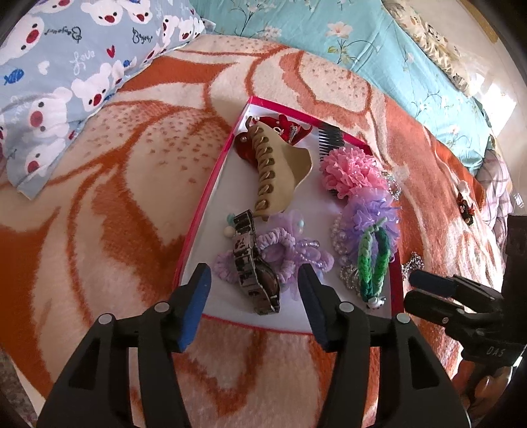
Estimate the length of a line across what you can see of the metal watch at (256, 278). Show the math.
True span ≈ 8.1 cm
Edge pixels: (233, 217), (271, 314)
Span in the image = √((271 − 233)² + (314 − 217)²) = 104 px
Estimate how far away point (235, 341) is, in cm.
12.2
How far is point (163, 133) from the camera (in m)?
0.22
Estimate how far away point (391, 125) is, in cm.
41.6
